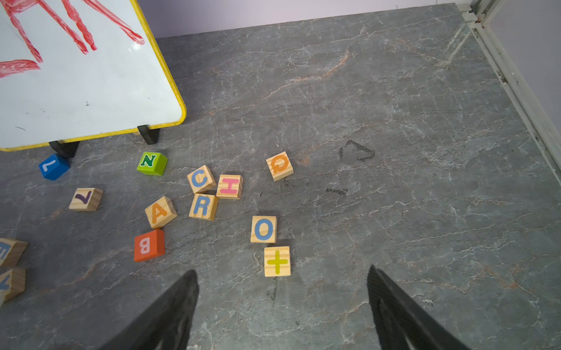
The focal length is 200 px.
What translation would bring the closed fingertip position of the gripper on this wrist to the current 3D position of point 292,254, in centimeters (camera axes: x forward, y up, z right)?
(14.5, -4.4, 1.3)

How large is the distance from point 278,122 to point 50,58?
30.6 cm

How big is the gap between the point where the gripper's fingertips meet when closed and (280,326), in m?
0.160

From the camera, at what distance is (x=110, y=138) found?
34.3cm

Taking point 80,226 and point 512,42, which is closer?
point 80,226

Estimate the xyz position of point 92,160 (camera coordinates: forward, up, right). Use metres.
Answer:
(0.329, 0.016, -0.317)

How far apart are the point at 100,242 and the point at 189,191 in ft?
0.444

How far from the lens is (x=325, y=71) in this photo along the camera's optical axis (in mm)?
349

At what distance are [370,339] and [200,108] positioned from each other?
1.252ft

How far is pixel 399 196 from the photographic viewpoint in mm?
254

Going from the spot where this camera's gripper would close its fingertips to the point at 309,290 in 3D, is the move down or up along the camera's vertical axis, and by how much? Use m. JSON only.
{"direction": "down", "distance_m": 0.077}

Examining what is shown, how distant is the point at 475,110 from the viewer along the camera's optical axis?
29.0 centimetres

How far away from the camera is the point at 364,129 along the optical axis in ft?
0.972

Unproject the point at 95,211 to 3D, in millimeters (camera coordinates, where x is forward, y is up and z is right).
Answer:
(292, -57, -278)

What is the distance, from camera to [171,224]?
0.892 feet

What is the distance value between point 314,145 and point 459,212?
19.5 cm

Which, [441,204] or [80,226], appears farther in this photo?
[80,226]

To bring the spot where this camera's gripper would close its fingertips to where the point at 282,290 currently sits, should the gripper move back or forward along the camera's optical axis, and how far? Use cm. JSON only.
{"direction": "forward", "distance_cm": 13.2}

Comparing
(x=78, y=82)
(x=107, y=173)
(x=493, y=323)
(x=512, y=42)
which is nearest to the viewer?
(x=493, y=323)

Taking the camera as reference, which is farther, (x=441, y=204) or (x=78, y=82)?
(x=78, y=82)

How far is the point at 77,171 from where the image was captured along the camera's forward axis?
324 millimetres

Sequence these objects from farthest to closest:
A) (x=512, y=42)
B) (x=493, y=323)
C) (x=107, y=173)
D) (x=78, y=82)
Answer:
1. (x=512, y=42)
2. (x=107, y=173)
3. (x=78, y=82)
4. (x=493, y=323)

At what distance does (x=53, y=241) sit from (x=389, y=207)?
0.468m

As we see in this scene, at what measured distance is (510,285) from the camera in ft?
0.680

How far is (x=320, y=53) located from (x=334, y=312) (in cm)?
38.2

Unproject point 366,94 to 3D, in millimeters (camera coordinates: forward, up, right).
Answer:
(320, 116, 138)

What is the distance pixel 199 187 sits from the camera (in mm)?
273
